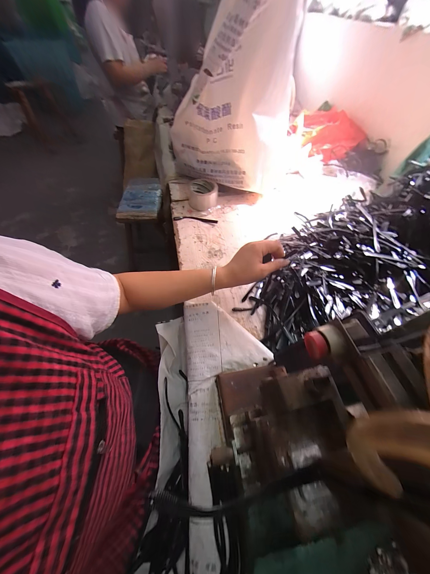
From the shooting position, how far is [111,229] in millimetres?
1985

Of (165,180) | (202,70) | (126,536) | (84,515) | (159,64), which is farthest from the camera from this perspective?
(159,64)

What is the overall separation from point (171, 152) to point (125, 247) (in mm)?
1134

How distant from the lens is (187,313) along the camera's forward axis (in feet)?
1.56

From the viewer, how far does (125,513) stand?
0.35 m

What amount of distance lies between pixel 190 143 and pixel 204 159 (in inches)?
2.87

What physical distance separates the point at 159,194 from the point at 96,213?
1.21m

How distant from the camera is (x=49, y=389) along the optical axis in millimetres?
193

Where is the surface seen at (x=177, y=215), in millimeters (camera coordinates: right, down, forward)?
(-134, -254, 710)

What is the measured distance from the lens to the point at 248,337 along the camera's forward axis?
430 millimetres

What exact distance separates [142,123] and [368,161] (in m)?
1.49

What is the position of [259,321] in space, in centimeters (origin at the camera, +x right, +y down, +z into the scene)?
(10.7, 8.3, 48.1)

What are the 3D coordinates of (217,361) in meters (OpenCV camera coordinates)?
(0.006, 0.152, 0.406)

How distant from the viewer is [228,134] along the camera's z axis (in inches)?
26.36

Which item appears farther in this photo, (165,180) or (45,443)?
(165,180)

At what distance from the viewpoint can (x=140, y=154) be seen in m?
1.68

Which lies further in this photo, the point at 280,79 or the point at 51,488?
the point at 280,79

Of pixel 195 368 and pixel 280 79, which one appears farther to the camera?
pixel 280 79

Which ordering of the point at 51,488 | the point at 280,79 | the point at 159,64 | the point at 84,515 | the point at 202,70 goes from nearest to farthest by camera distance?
the point at 51,488 → the point at 84,515 → the point at 202,70 → the point at 280,79 → the point at 159,64

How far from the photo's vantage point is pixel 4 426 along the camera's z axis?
160 millimetres

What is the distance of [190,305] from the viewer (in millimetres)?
486

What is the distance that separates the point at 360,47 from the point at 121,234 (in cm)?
197.3

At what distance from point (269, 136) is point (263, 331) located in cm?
61.4
